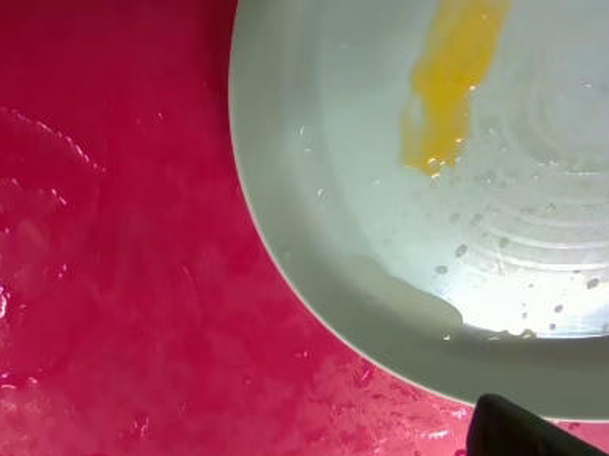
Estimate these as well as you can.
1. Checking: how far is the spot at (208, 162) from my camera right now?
The z-distance from the camera to the spot at (208, 162) is 6.4 in.
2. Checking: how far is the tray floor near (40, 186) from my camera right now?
The z-distance from the camera to the tray floor near (40, 186) is 6.5 in.
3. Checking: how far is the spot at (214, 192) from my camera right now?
The z-distance from the camera to the spot at (214, 192) is 6.5 in.
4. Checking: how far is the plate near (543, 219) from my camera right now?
The z-distance from the camera to the plate near (543, 219) is 6.4 in.
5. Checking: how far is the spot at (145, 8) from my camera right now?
The z-distance from the camera to the spot at (145, 8) is 5.8 in.
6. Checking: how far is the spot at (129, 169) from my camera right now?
The z-distance from the camera to the spot at (129, 169) is 6.4 in.
